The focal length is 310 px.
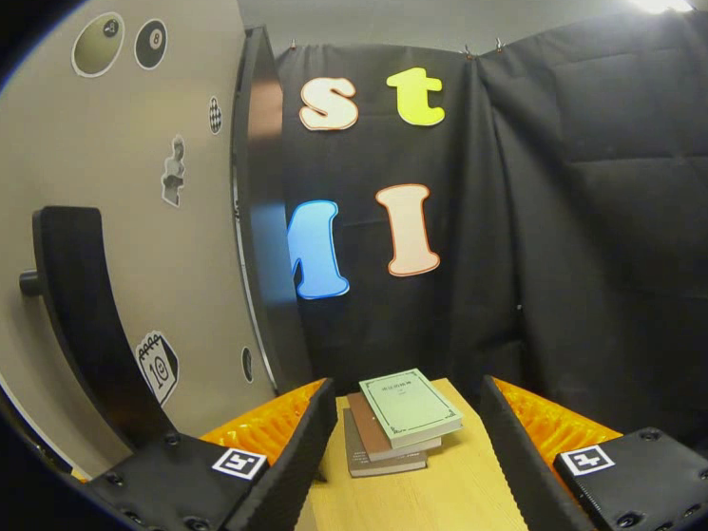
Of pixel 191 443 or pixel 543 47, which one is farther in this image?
pixel 543 47

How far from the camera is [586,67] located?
0.477 m

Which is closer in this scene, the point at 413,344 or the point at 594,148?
the point at 594,148

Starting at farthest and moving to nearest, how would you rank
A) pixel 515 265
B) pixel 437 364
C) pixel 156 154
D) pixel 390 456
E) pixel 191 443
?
pixel 437 364, pixel 515 265, pixel 390 456, pixel 156 154, pixel 191 443

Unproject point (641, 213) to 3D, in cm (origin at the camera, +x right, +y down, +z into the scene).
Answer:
(63.6, -13.3, 44.5)

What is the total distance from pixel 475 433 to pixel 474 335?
1.360ft

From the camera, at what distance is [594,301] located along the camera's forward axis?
57.3 cm

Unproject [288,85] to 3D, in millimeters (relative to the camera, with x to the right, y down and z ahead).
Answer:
(-234, -633, 788)

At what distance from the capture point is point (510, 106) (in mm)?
751

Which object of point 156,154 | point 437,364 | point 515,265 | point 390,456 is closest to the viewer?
point 156,154

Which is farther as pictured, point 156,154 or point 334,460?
point 334,460

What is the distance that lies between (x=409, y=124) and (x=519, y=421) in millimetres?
1008

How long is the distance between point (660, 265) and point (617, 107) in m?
0.461

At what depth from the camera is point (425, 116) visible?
0.900 meters

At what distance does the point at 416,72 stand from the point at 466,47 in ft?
1.155

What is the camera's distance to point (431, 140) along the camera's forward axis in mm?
906

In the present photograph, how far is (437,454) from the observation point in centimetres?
54.6

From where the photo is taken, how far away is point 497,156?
32.98 inches

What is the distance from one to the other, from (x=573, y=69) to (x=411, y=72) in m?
0.569

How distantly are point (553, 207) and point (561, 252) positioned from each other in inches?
5.49

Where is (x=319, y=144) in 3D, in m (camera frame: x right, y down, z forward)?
(-0.114, -0.404, 0.843)

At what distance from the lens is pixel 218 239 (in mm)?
292

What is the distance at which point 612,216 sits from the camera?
515 millimetres
